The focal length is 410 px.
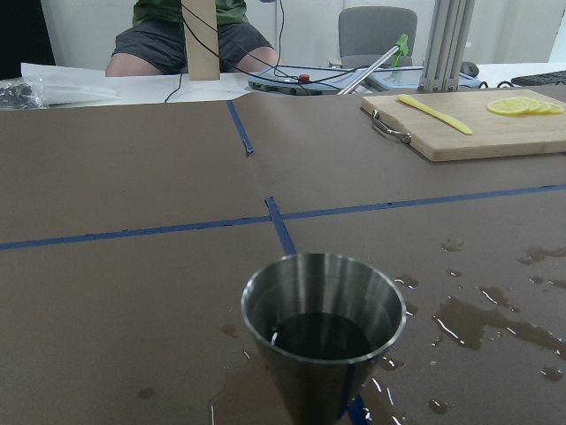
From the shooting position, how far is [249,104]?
702 millimetres

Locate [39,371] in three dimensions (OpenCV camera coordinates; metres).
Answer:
(-0.141, 0.090, 0.236)

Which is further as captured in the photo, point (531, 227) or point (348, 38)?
point (348, 38)

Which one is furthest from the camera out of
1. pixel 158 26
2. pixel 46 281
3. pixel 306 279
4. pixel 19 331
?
pixel 158 26

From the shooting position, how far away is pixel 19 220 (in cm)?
37.5

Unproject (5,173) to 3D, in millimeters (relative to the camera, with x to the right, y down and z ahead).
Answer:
(-310, -46, 458)

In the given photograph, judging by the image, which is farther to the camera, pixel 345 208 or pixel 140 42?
pixel 140 42

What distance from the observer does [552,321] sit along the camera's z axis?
0.275m

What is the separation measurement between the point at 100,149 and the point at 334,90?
727 millimetres

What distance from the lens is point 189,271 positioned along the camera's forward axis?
316 millimetres

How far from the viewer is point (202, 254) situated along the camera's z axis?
0.334 metres

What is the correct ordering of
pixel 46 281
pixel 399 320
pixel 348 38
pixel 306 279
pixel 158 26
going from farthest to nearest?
pixel 348 38 → pixel 158 26 → pixel 46 281 → pixel 306 279 → pixel 399 320

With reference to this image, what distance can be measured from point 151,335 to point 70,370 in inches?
1.90

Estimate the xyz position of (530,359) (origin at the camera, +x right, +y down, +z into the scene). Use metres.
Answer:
(0.149, 0.087, 0.248)

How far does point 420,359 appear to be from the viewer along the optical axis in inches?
9.72

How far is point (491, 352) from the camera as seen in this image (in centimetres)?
25.2

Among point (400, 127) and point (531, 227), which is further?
point (400, 127)

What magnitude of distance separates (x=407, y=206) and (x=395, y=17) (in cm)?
218.4

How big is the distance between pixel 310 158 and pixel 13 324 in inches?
13.70

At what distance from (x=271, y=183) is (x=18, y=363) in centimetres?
27.8

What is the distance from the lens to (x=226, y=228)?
36.8 centimetres

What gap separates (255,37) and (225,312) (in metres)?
1.414

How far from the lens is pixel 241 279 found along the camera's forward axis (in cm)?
30.9
